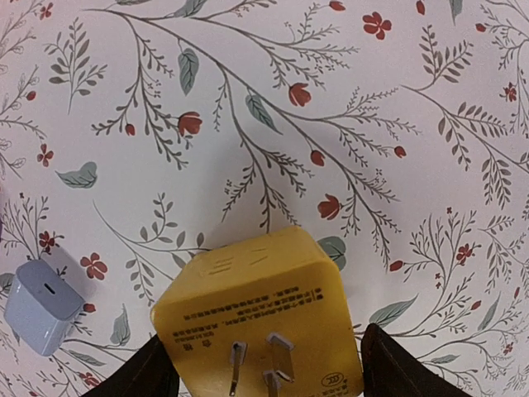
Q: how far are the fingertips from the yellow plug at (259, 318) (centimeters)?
2.4

